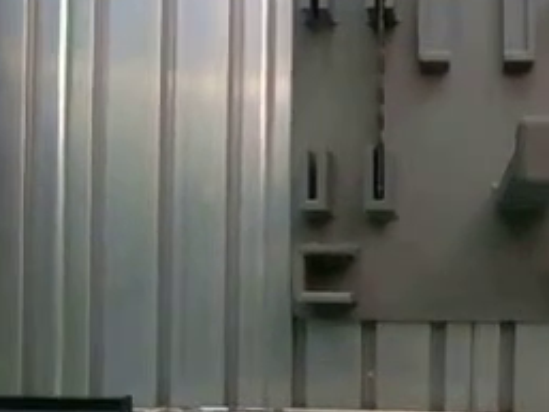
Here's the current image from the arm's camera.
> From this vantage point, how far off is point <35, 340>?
20.3in
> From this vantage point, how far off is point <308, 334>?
19.0in
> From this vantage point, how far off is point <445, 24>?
18.7in
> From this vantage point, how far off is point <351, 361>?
18.7in
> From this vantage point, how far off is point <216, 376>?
19.3in
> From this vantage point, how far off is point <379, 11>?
18.4in
